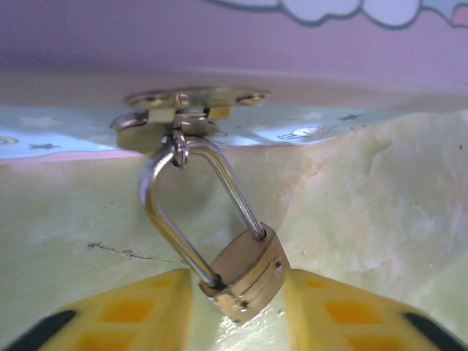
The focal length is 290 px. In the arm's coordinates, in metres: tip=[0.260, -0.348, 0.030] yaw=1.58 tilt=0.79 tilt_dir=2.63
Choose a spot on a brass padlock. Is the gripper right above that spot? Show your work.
Brass padlock: pixel (243, 279)
Going straight down, the gripper lands at: (237, 265)
Gap right in the image ≈ -0.002 m
Gap up in the image ≈ -0.003 m
Image right, in the arm's axes = (cos(yaw), sin(yaw)) = (cos(1.58), sin(1.58)) = (-0.009, 1.000)
Image up, in the arm's axes = (-sin(yaw), cos(yaw)) = (-1.000, -0.009)
Move = gap right × image right + gap up × image up = -0.002 × (-0.009, 1.000) + (-0.003) × (-1.000, -0.009) = (0.003, -0.002) m
Goal = tip + move = (0.260, -0.348) + (0.003, -0.002) = (0.263, -0.350) m
Length of the move = √(0.003² + (-0.002)²) = 0.004 m
Lined up (within 0.02 m)? 0.004 < 0.02, so yes
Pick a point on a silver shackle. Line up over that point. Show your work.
Silver shackle: pixel (200, 146)
Going straight down, the gripper lands at: (237, 265)
Gap right in the image ≈ -0.023 m
Gap up in the image ≈ 0.032 m
Image right, in the arm's axes = (cos(yaw), sin(yaw)) = (cos(1.58), sin(1.58)) = (-0.009, 1.000)
Image up, in the arm's axes = (-sin(yaw), cos(yaw)) = (-1.000, -0.009)
Move = gap right × image right + gap up × image up = -0.023 × (-0.009, 1.000) + 0.032 × (-1.000, -0.009) = (-0.032, -0.023) m
Goal = tip + move = (0.260, -0.348) + (-0.032, -0.023) = (0.228, -0.371) m
Length of the move = √((-0.032)² + (-0.023)²) = 0.039 m
Lined up before moving (within 0.02 m)? 0.039 ≥ 0.02, so no
